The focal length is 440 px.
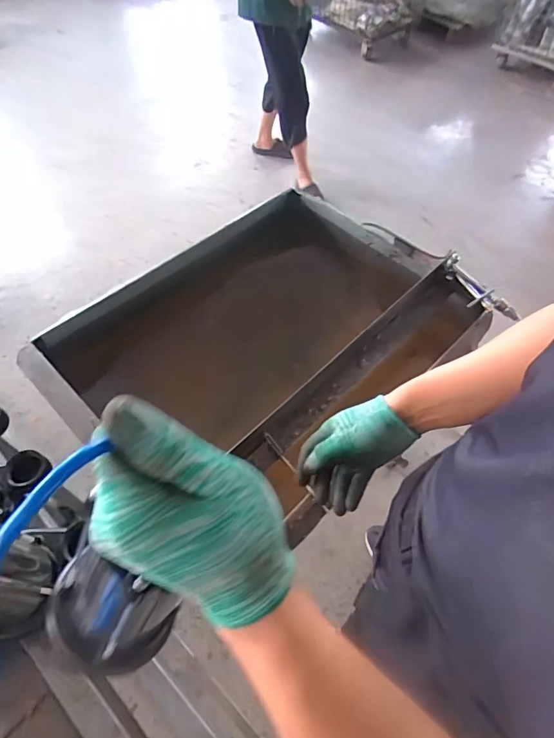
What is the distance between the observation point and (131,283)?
35.57 inches

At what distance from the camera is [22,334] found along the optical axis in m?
1.940

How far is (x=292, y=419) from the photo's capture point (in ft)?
2.393

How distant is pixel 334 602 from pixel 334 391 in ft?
2.711

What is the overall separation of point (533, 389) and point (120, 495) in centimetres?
29.9

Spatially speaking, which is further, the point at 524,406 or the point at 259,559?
the point at 524,406

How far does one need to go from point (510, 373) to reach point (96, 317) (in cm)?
76.2

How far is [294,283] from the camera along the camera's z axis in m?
1.069

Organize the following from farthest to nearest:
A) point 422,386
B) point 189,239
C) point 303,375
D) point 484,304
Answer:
point 189,239 → point 303,375 → point 484,304 → point 422,386

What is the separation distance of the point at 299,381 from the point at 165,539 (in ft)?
2.786

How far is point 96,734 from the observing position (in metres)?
0.498

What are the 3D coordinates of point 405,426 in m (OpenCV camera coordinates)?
(0.150, 0.067, 0.507)

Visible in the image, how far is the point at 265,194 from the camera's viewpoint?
2.603 m

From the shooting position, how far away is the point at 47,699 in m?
0.512

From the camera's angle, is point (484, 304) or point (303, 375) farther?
point (303, 375)

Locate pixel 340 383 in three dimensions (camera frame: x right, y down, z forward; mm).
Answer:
(111, 25, 765)

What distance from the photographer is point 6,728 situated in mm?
493

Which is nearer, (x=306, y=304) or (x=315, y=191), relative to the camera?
(x=306, y=304)

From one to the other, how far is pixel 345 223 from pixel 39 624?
0.941m

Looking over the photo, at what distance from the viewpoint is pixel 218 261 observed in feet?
3.371

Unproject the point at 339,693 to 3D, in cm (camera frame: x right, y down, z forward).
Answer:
(3.3, 17.1, 22.9)

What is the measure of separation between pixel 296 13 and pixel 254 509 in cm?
203.5

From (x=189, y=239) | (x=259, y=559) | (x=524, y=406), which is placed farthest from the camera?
(x=189, y=239)
